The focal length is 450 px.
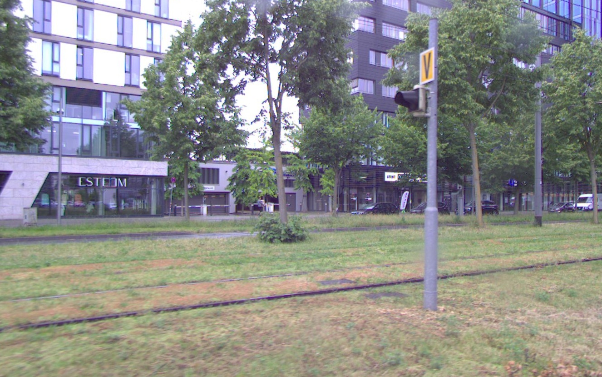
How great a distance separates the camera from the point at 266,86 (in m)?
14.5

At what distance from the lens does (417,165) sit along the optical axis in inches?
1273

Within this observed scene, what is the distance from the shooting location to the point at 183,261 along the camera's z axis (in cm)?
897

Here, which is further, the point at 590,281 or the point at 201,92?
the point at 201,92

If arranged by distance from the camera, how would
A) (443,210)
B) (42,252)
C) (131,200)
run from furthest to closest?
(131,200), (443,210), (42,252)

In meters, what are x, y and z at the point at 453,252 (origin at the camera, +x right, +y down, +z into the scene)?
(3.61, 1.45, 10.53)

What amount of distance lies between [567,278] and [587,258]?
9.81 feet

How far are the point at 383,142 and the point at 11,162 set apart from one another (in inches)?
1063

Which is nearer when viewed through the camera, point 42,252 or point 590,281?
point 590,281

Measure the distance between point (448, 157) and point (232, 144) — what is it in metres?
20.1

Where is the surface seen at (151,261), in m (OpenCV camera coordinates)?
(-2.92, 1.37, 8.79)

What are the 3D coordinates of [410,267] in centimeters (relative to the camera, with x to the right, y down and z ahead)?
(200, 138, 812)

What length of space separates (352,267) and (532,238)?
27.4 ft

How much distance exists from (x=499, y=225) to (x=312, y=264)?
46.9 feet

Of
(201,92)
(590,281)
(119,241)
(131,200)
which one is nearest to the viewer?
(590,281)

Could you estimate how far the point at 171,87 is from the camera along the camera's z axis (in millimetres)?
23459

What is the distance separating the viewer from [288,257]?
30.8ft

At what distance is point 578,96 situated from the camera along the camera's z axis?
2467cm

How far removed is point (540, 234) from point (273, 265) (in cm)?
1108

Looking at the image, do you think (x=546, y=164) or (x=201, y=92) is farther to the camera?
(x=546, y=164)

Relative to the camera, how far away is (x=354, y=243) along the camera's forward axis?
12.1m

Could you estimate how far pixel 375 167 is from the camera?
1936 inches

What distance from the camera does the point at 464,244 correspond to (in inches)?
467
